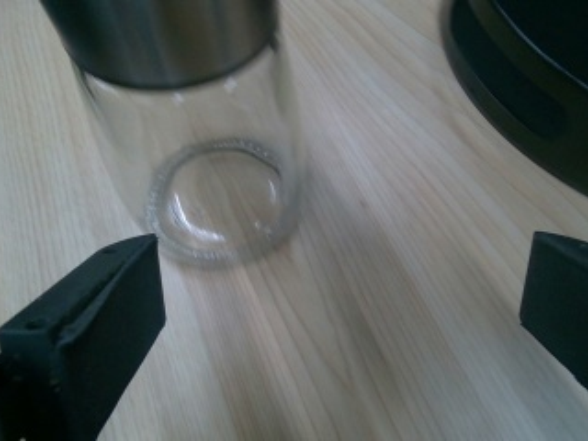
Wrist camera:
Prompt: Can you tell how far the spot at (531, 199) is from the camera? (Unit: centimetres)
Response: 16.6 cm

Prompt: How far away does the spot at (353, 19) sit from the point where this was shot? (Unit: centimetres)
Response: 22.5 cm

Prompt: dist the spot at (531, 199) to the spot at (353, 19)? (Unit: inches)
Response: 5.4 in

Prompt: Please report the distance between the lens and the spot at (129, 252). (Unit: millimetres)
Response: 80 mm

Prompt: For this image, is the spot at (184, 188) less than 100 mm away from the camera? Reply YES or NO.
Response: NO

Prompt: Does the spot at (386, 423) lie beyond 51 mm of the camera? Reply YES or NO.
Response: YES

